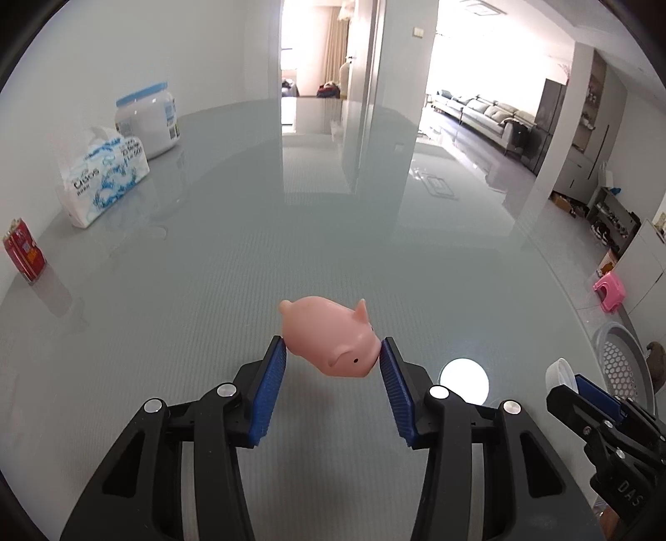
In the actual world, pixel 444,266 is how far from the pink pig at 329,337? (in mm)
162 millimetres
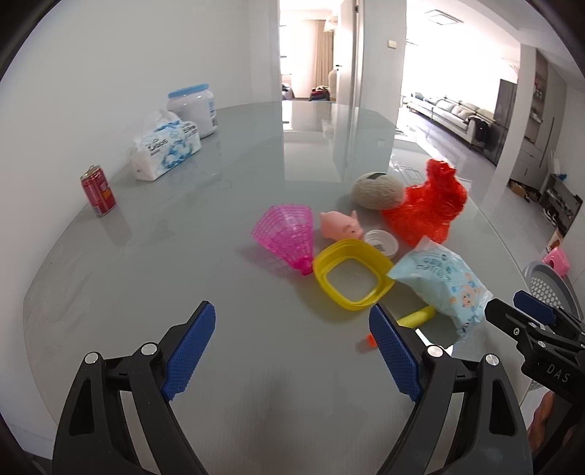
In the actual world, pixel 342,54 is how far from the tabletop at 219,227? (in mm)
2979 millimetres
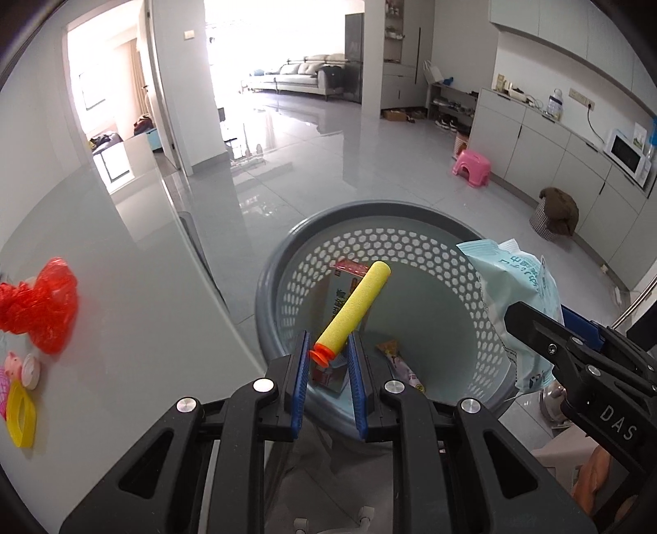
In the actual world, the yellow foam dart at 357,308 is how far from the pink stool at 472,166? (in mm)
2142 millimetres
